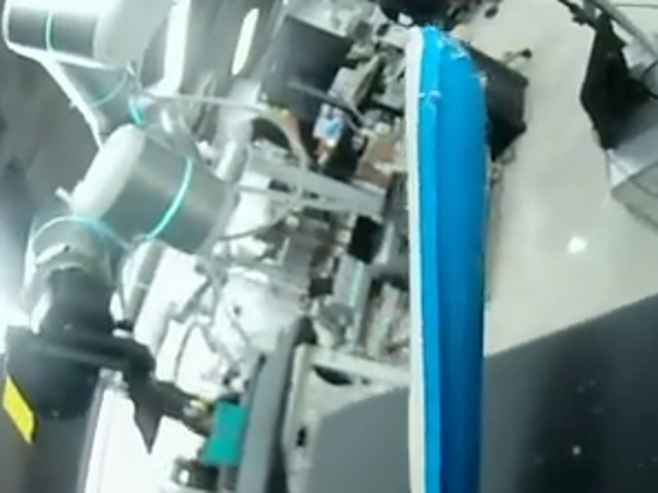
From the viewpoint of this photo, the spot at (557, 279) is 1.38m away.
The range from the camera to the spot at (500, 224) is 1.93m.
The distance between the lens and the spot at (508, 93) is 2.10m.
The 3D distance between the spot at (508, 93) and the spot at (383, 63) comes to 0.66m.
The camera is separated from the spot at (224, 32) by 6.25m.
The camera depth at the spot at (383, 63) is 2.31m.
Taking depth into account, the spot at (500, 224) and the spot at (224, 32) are 5.80m apart.
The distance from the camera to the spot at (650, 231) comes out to 1.03m.
